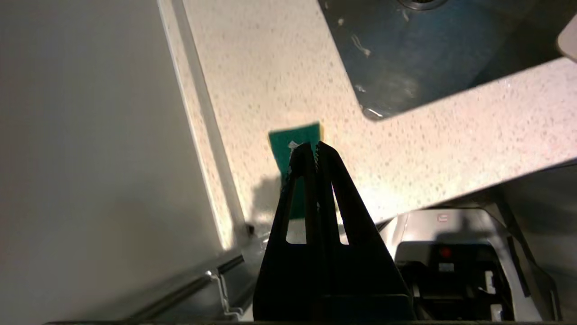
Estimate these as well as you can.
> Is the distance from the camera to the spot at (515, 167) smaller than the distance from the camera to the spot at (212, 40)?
Yes
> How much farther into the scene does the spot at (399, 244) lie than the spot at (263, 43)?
0.541 m
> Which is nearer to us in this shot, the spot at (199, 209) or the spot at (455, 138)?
The spot at (199, 209)
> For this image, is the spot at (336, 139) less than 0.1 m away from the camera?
No
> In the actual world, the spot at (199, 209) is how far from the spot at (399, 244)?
0.787 m
